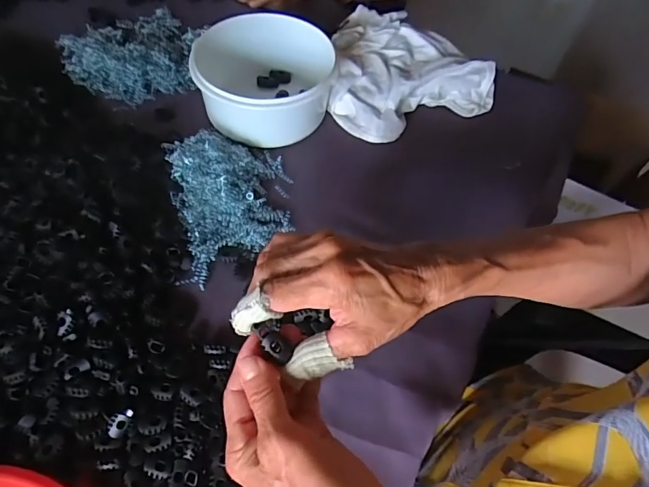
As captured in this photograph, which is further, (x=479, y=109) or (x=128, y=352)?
(x=479, y=109)

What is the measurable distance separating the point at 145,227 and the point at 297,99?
203 mm

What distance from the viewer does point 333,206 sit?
0.510 metres

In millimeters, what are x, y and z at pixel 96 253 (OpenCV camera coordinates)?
(-201, 9, 387)

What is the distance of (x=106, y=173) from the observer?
438 millimetres

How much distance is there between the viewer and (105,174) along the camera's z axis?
1.438ft

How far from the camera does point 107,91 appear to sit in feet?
1.863

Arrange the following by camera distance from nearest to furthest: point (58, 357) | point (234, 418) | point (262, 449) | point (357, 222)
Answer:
point (262, 449)
point (234, 418)
point (58, 357)
point (357, 222)

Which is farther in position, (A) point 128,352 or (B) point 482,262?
(A) point 128,352

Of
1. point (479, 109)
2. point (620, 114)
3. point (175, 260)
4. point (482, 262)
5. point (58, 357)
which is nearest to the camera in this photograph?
point (482, 262)

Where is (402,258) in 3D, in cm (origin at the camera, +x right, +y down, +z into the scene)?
(4.9, 1.0, 28.7)

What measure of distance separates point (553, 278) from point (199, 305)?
29.6cm

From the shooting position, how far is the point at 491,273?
0.298m

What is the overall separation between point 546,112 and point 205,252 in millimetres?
485

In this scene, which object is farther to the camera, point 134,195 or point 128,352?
point 134,195

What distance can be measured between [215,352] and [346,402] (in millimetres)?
120

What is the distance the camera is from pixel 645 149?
1.039 m

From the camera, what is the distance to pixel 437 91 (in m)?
0.582

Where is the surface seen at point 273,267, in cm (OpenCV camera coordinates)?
(-3.2, 1.5, 27.5)

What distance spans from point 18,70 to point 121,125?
0.511 feet

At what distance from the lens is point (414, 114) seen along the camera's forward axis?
0.585 metres

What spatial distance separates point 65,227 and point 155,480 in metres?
0.228

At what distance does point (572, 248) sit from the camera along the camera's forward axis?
326 millimetres
